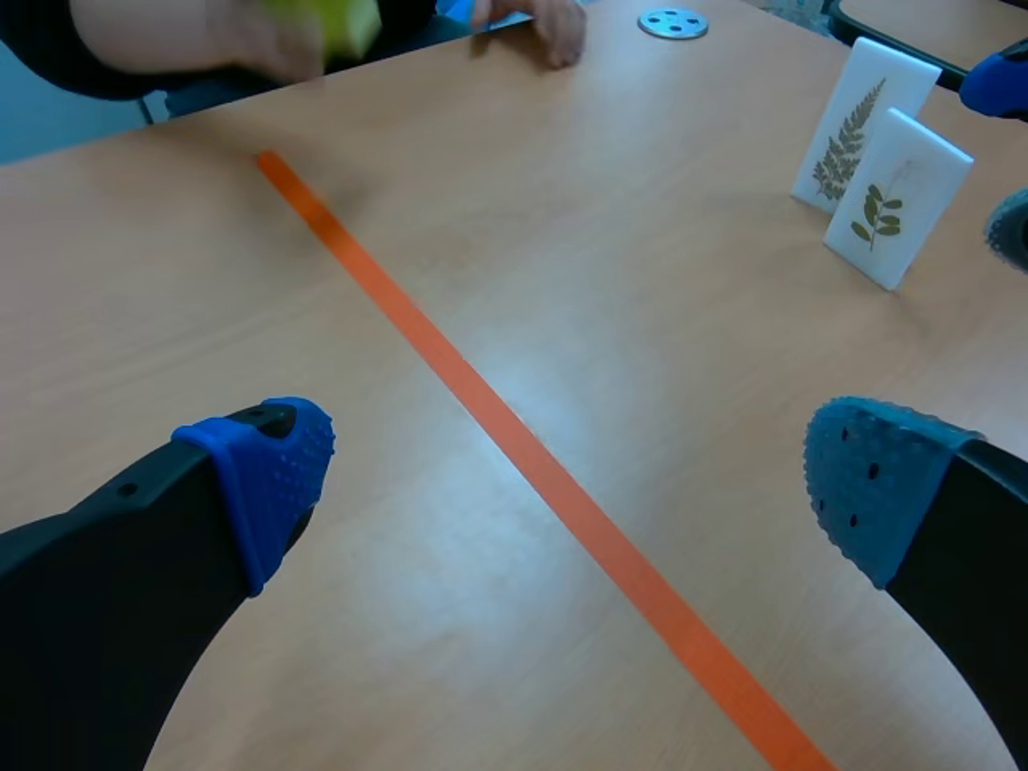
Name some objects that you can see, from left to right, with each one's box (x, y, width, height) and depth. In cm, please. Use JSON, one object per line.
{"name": "orange tape strip", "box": [259, 151, 576, 620], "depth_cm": 25.4}
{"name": "blue disc with holes", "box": [638, 8, 70, 32], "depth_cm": 68.6}
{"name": "white tile with leaf", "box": [792, 39, 149, 175], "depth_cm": 41.4}
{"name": "white tile with leaf", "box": [824, 108, 149, 181], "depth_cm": 38.7}

